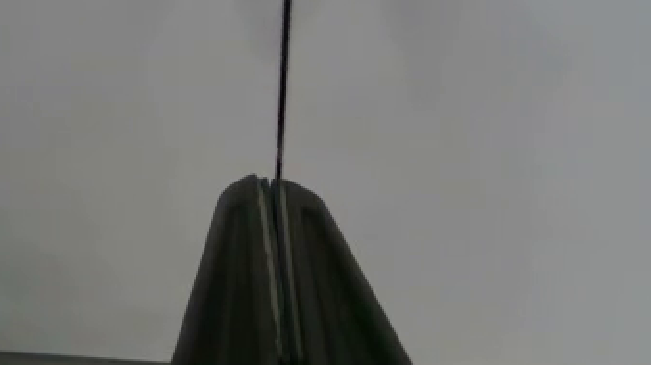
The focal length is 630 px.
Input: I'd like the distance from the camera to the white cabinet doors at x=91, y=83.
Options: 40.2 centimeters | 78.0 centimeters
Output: 40.2 centimeters
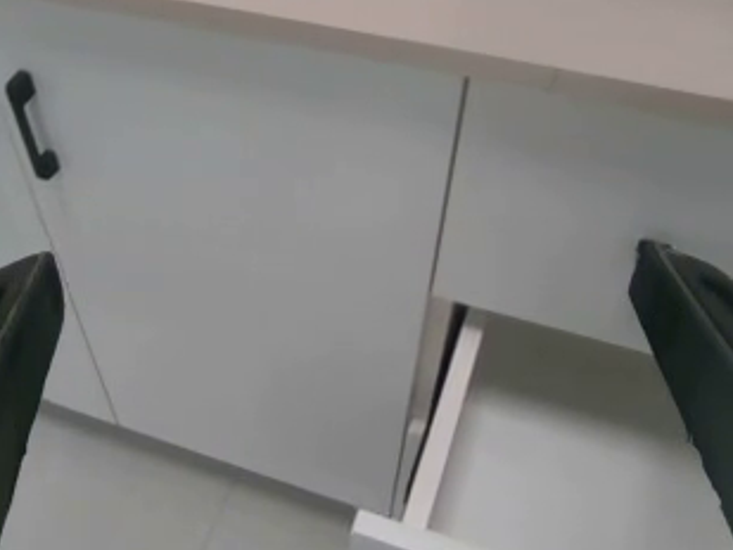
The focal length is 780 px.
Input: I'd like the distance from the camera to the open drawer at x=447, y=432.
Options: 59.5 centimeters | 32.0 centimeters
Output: 59.5 centimeters
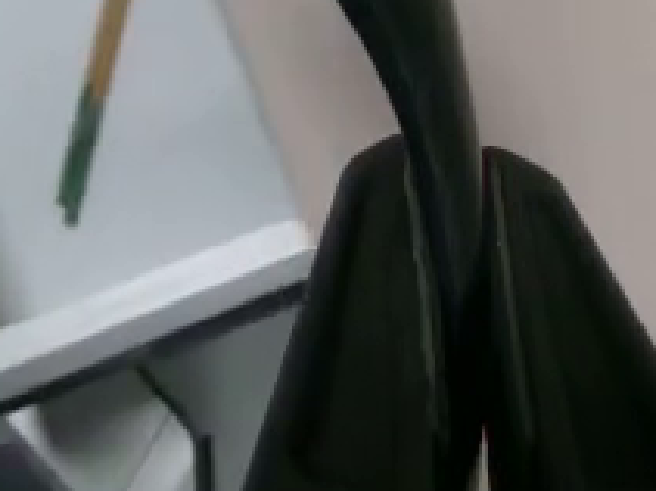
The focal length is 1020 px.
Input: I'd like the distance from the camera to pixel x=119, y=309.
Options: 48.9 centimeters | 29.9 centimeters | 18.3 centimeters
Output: 48.9 centimeters
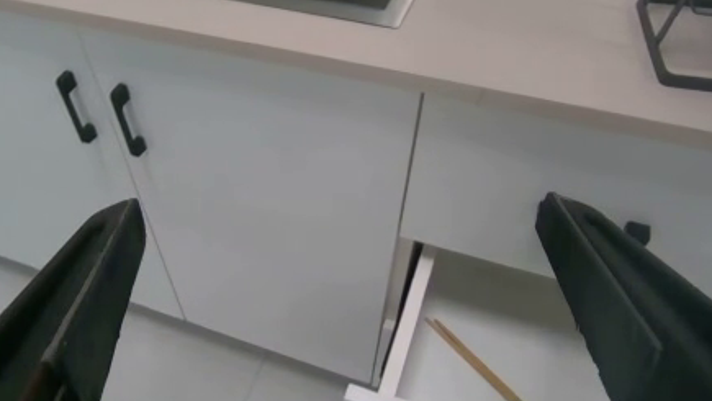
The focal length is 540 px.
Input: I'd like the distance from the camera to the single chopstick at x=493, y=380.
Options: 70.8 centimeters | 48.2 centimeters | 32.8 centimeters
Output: 70.8 centimeters
